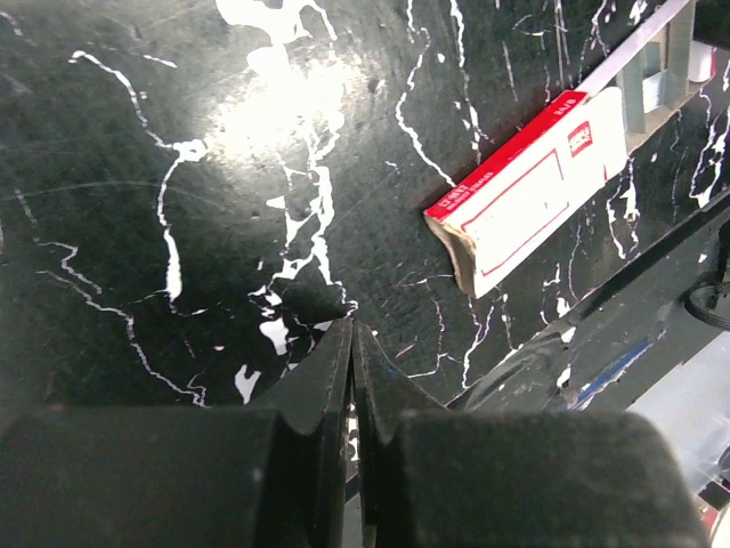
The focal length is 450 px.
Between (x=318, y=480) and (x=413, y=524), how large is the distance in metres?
0.024

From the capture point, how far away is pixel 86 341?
0.112 meters

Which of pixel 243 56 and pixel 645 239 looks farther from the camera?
pixel 645 239

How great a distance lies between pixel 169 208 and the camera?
10.8cm

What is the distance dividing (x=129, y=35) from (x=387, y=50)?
6.2cm

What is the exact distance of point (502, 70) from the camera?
137 mm

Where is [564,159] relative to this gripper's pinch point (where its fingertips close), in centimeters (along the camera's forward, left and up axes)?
(0.1, -7.2, 5.8)

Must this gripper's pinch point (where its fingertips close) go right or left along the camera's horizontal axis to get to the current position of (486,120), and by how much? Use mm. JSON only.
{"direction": "right", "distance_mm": 44}

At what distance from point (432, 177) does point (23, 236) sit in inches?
4.31

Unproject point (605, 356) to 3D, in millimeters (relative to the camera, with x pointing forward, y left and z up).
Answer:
(266, -149, -47)

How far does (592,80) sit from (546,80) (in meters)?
0.017

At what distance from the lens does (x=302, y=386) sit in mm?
89

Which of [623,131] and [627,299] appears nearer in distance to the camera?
[623,131]

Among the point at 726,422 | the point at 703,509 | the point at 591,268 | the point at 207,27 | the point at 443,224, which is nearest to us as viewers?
the point at 207,27

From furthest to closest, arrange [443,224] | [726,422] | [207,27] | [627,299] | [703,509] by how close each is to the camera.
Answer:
[703,509], [726,422], [627,299], [443,224], [207,27]

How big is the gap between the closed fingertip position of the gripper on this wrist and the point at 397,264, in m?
0.028

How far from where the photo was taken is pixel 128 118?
0.096 m

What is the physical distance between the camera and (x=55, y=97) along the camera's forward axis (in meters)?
0.088

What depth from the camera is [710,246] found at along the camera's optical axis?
0.887 feet

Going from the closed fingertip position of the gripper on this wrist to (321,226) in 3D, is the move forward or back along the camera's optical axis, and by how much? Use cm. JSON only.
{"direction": "back", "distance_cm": 1.9}

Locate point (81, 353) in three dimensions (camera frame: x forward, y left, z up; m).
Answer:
(0.112, 0.070, -0.019)

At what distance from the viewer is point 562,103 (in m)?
0.148

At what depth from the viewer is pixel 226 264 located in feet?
0.398

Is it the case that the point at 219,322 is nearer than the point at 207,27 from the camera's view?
No

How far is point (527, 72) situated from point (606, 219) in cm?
9.0

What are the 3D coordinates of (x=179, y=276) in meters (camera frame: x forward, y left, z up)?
(0.116, 0.046, 0.000)

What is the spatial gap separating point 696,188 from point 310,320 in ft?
0.707
